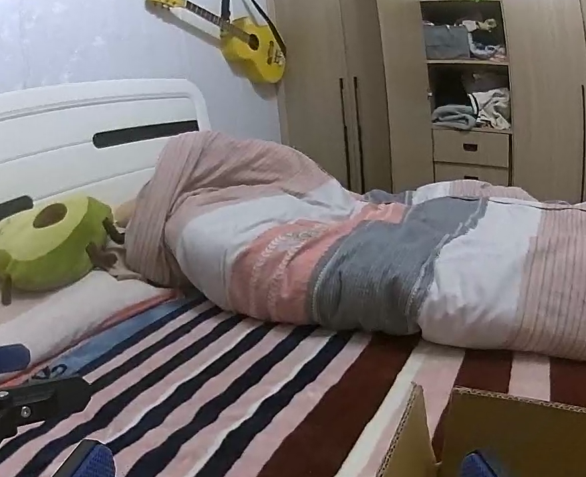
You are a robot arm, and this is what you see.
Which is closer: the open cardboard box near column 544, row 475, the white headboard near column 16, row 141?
open cardboard box
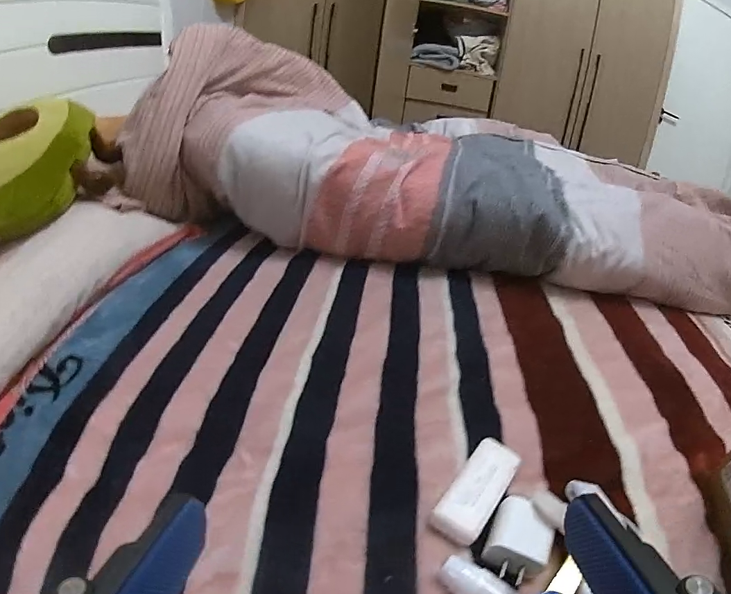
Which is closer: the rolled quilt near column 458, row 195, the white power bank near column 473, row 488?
white power bank
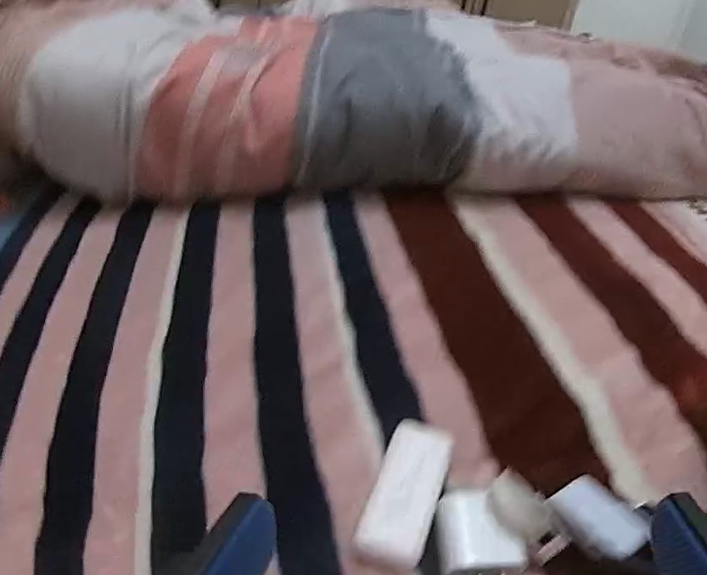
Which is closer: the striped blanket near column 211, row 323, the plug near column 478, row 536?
plug
